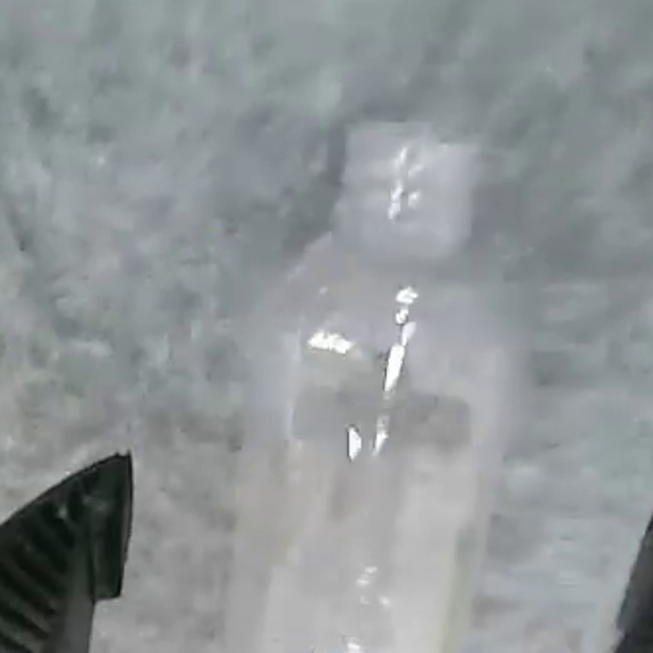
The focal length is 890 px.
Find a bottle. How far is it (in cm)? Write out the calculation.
Pixel: (383, 379)
Opposite edges: (239, 463), (493, 486)
Apparent size = √((493 − 239)² + (486 − 463)²) = 255 px
Actual size ≈ 4.8 cm
Depth = focal length × actual size ÷ apparent size = 890 × 4.8 ÷ 255 = 16.8 cm
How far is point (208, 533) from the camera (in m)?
0.17
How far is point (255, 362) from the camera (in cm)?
15.9
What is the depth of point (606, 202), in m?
0.15
